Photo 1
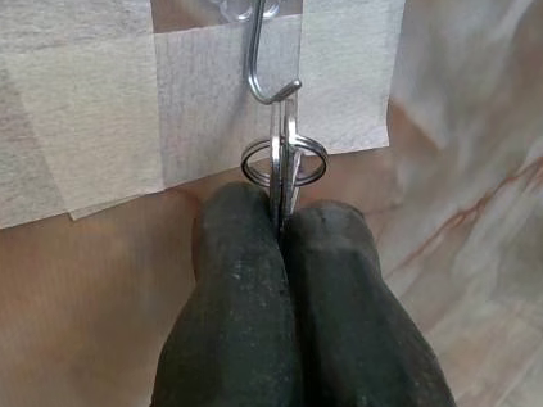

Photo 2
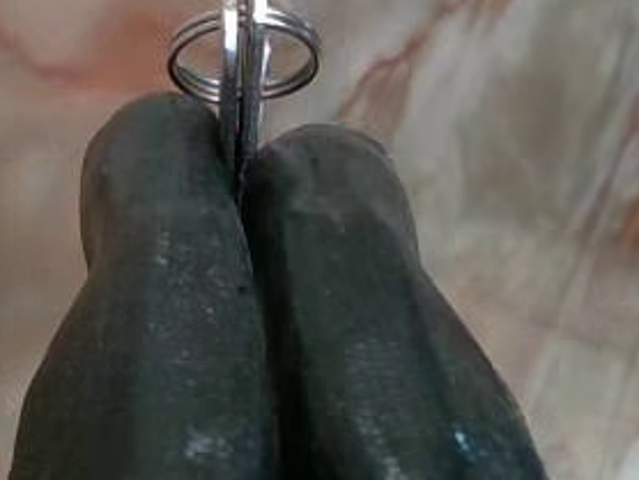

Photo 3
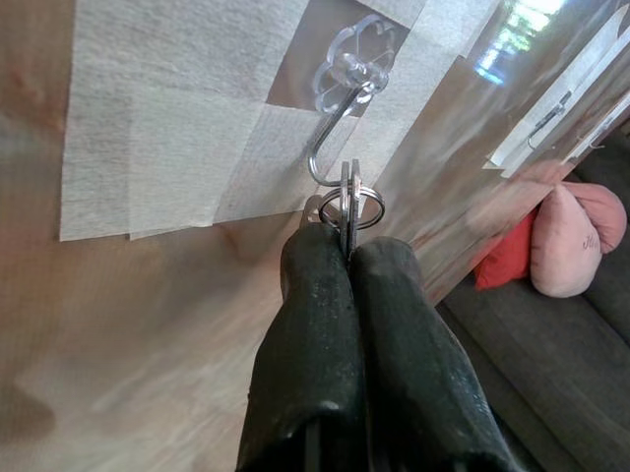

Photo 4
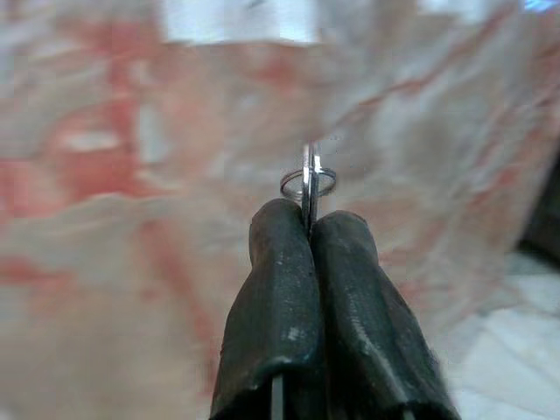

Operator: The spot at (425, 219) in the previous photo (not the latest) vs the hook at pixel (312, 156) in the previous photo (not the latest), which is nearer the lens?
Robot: hook at pixel (312, 156) in the previous photo (not the latest)
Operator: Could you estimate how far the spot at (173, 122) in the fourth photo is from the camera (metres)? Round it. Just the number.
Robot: 0.23
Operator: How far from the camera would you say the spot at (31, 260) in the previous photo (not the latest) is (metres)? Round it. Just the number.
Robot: 0.07
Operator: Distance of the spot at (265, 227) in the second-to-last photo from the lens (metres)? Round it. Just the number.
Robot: 0.12
